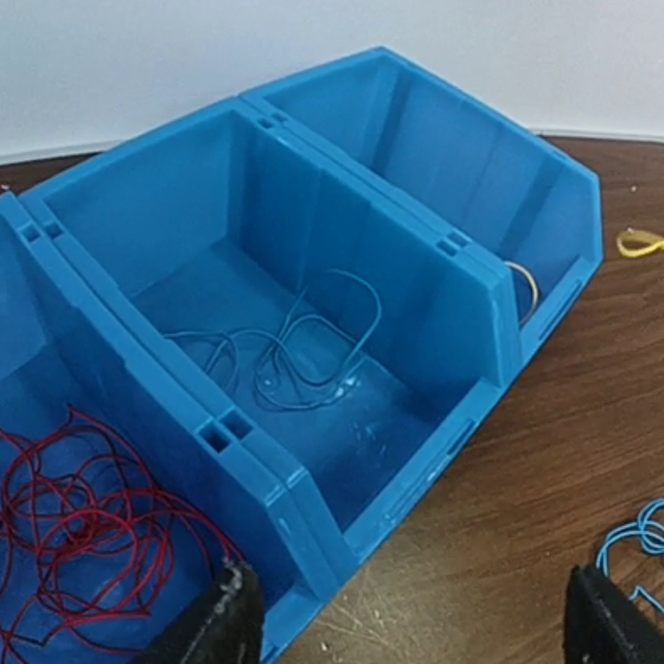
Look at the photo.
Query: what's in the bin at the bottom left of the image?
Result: tangled red wire or cord
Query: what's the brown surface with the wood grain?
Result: It's the tabletop the bins are sitting on.
Query: How far does the blue bin at <410, 167> sit from the gripper fingertips, in centimeters? No need to be exact. Write numbers in words.
Result: forty-one centimetres
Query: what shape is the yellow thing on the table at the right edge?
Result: a small loop
